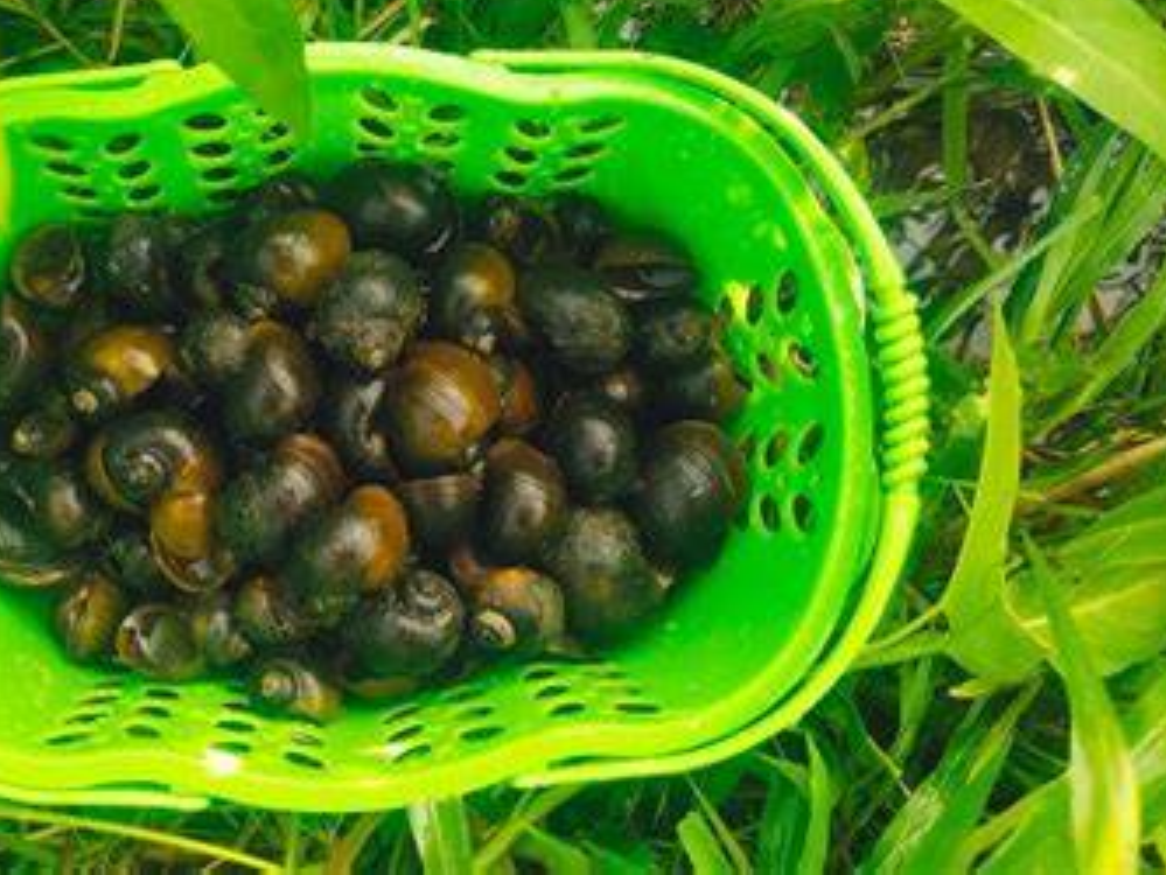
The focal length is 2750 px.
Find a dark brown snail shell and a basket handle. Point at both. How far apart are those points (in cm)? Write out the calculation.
Dark brown snail shell: pixel (688, 491), depth ≈ 73.1 cm
Basket handle: pixel (845, 208), depth ≈ 70.3 cm
Gap across the image ≈ 8.2 cm
Depth gap = 73.1 - 70.3 = 2.8 cm
Straight-line distance = √(gap across the image² + depth gap²) = √(8.2² + 2.8²) = 8.7 cm
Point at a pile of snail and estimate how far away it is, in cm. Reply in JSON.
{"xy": [348, 435], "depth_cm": 72.9}
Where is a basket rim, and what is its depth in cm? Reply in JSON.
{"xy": [789, 708], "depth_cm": 68.7}
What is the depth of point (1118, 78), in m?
0.687
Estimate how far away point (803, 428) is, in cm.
74.4
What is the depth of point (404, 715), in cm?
74.3
